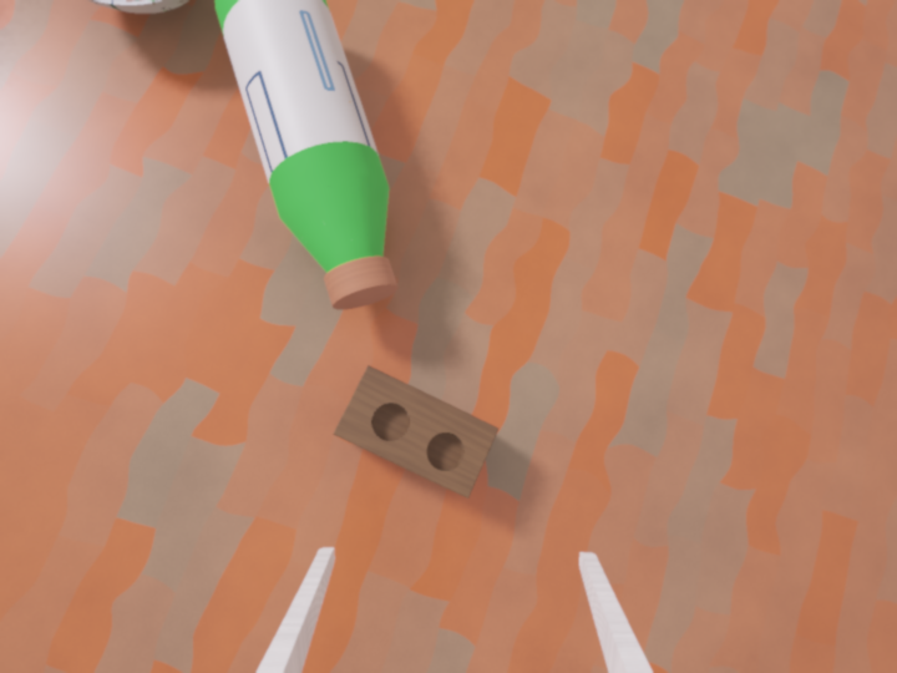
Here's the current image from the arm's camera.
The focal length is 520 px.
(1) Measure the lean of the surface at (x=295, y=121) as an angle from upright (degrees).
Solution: approx. 75°
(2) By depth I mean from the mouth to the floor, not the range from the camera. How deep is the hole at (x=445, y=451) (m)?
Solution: approx. 0.007 meters
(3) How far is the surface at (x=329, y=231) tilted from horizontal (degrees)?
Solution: approx. 32°
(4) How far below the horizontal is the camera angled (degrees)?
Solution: approx. 77°
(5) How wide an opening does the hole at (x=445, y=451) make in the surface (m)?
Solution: approx. 0.016 meters
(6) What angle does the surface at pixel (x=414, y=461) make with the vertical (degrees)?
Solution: approx. 90°
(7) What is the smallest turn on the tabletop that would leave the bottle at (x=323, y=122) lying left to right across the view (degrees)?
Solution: approx. 71°
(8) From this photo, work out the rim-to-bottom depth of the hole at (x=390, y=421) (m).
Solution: approx. 0.006 meters
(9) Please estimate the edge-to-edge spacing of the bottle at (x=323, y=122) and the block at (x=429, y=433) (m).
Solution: approx. 0.029 meters
